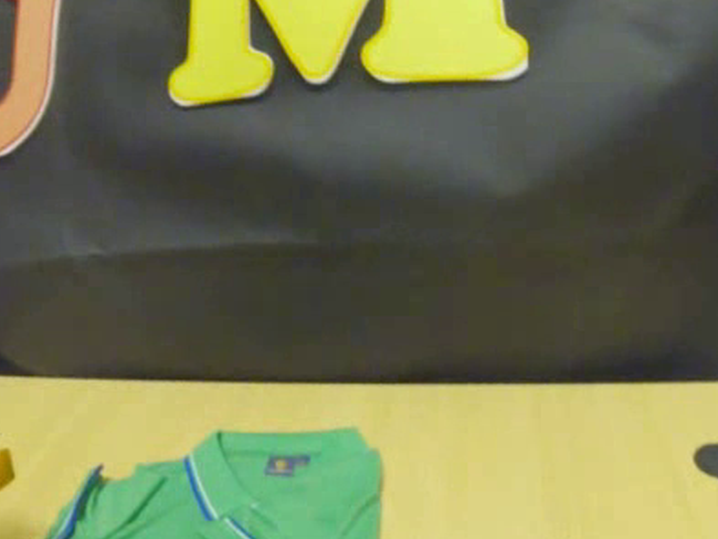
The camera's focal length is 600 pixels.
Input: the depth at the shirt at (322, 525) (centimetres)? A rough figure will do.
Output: 42 cm.
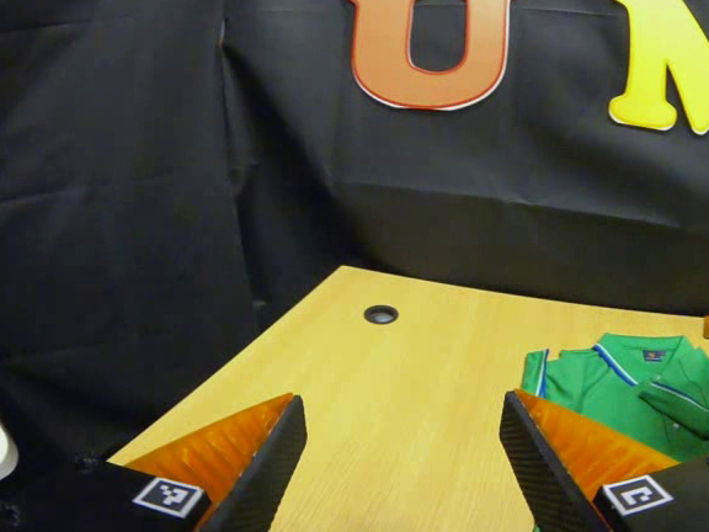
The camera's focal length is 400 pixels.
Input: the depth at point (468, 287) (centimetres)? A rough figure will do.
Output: 67 cm.
